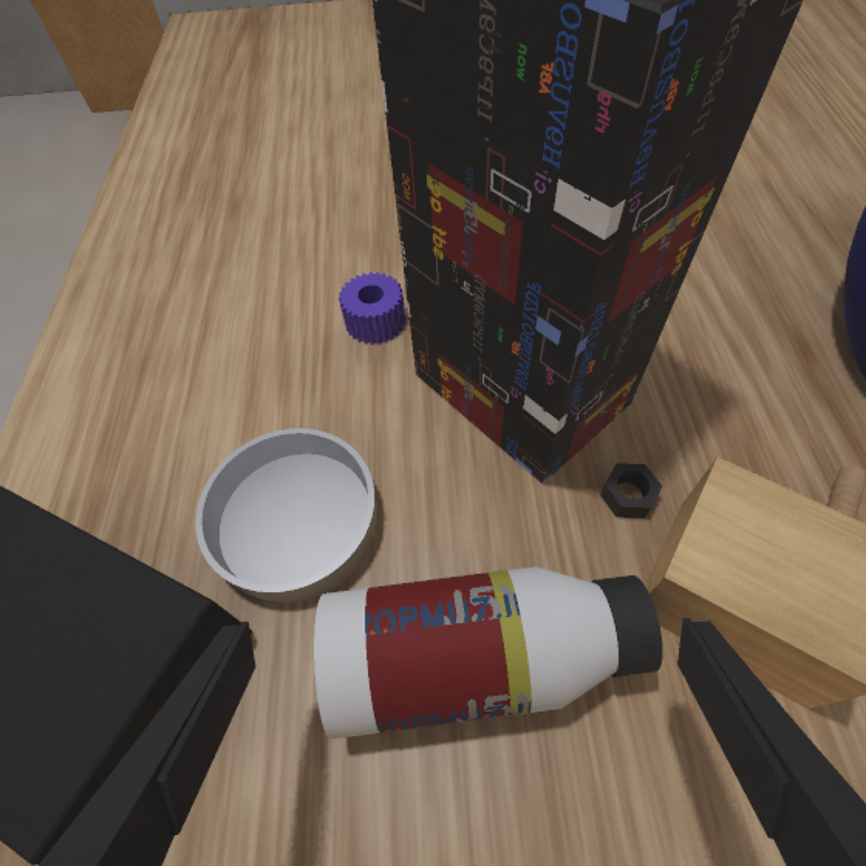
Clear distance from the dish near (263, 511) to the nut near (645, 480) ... 90mm
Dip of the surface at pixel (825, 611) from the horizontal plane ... 0 degrees
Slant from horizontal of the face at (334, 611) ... 31 degrees
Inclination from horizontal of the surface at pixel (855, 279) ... 75 degrees
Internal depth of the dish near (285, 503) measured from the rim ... 15mm
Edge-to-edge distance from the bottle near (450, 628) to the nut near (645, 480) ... 33mm
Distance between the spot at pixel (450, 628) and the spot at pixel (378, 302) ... 162mm
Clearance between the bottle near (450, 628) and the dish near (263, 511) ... 8mm
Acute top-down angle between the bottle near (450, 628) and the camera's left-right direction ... 7 degrees
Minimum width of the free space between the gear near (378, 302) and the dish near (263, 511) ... 63mm
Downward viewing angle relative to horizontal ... 58 degrees
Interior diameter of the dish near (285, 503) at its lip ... 63mm
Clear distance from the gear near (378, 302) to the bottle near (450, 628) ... 129mm
